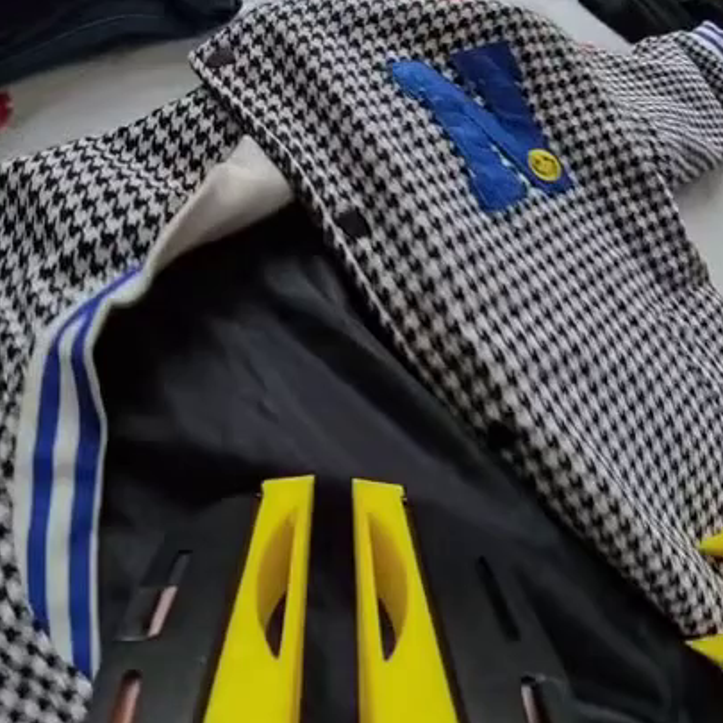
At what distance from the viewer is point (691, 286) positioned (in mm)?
285

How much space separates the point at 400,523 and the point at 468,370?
101mm

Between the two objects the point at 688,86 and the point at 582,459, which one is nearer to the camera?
the point at 582,459

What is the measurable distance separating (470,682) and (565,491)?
13.7cm

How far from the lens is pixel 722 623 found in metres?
0.184

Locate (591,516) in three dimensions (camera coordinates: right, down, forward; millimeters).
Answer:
(94, 59, 184)

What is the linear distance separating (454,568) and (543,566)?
111 mm

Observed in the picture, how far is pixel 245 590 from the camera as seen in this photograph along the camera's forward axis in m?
0.082

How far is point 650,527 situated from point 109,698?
207mm

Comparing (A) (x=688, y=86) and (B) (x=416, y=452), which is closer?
(B) (x=416, y=452)

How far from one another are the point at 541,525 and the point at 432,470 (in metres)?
0.052

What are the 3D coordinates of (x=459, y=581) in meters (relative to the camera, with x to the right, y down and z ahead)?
(0.019, 0.040, 0.087)

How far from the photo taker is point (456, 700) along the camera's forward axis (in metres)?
0.063

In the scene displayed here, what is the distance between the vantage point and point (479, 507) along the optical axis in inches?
7.19

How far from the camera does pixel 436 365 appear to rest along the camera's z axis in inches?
7.75

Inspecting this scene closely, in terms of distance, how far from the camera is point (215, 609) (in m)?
0.077

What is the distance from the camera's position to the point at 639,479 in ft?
0.673

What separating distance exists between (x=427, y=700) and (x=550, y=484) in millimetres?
141

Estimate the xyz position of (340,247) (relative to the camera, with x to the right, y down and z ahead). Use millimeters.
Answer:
(-8, -45, 199)

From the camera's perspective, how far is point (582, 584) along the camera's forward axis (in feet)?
0.593
